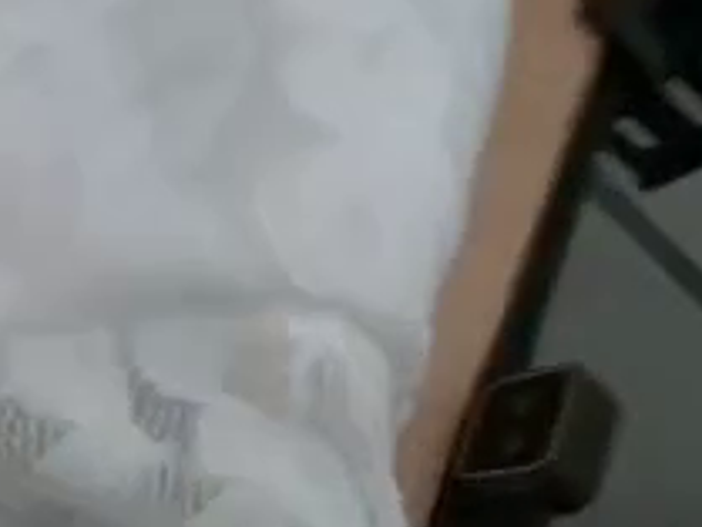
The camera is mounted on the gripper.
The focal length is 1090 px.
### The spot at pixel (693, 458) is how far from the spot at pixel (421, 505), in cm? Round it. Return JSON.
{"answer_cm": 162}

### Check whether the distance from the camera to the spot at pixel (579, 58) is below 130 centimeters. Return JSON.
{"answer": true}

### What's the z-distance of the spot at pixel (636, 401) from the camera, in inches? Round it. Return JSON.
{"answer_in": 73}

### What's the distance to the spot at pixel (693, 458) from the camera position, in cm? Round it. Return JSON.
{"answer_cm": 189}

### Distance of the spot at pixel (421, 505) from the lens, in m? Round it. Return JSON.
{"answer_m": 0.39}

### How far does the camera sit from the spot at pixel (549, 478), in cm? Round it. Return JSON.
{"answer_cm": 36}

